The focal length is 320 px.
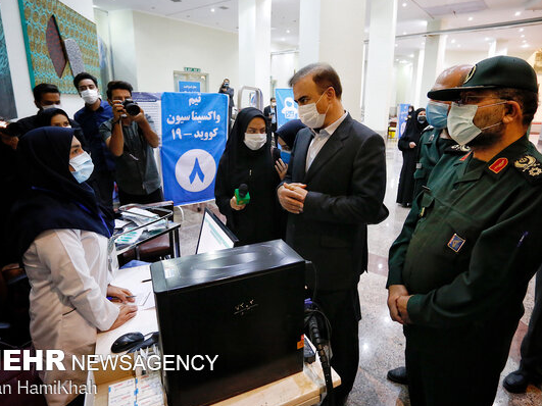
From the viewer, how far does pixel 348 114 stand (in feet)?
4.92

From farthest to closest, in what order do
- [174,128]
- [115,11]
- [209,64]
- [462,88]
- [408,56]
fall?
[408,56]
[209,64]
[115,11]
[174,128]
[462,88]

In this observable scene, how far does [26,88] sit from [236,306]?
337 centimetres

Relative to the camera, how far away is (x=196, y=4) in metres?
9.58

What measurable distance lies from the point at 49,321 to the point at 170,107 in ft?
9.65

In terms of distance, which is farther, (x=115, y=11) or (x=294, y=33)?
(x=294, y=33)

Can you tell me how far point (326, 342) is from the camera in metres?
0.99

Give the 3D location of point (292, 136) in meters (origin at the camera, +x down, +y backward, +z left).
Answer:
(-0.50, -2.40, -0.16)

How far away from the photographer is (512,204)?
92 centimetres

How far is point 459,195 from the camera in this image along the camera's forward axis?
3.56 feet

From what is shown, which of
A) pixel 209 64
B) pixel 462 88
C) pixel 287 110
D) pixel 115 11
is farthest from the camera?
pixel 209 64

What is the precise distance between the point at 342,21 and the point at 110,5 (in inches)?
397

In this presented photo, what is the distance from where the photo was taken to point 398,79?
72.7ft

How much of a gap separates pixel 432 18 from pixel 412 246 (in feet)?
42.0

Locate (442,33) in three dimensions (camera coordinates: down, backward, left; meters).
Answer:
(-5.74, -10.82, -5.79)

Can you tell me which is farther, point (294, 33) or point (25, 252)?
point (294, 33)

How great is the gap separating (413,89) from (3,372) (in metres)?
18.4

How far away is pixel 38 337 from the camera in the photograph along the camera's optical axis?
1.17 metres

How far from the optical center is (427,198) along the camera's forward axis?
125cm

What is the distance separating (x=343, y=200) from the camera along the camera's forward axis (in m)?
1.33

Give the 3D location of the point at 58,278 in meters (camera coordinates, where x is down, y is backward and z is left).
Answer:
(0.27, -1.12, 0.75)

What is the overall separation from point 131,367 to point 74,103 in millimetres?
4173

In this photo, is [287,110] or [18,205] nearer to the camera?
[18,205]
